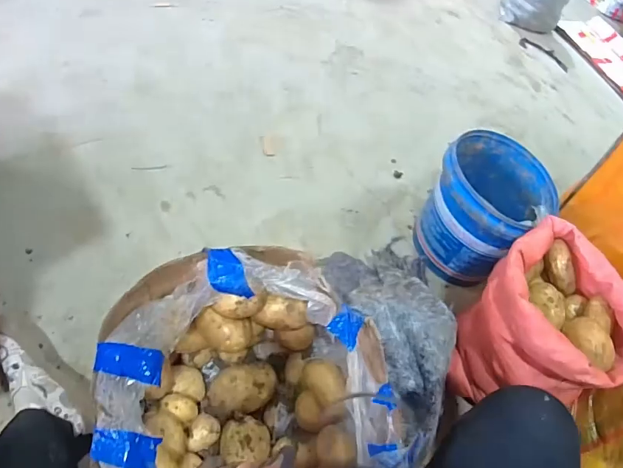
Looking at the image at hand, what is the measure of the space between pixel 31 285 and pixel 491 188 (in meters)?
1.03

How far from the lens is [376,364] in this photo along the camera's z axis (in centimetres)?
59.4

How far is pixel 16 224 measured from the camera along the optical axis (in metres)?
0.86

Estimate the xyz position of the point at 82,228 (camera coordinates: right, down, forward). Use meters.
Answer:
(-0.491, -0.016, 0.891)

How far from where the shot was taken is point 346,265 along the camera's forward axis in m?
0.91

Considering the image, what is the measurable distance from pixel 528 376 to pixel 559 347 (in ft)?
0.34

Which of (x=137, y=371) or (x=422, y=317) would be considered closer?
(x=137, y=371)

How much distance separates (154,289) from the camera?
0.60m

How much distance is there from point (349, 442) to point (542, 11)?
7.305ft

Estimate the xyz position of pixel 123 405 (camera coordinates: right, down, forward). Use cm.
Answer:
(-22.4, 20.3, 48.2)

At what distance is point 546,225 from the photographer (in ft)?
2.39

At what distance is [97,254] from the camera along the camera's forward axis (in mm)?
854

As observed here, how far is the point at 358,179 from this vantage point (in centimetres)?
113.5

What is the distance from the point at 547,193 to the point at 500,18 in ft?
5.06

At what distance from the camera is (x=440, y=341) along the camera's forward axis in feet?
2.45

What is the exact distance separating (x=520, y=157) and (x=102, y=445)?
985 mm

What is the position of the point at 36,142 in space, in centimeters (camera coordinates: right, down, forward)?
(-72.7, -25.3, 103.4)

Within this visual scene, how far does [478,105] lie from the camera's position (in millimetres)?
1465

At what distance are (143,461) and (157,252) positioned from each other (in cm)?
49.7
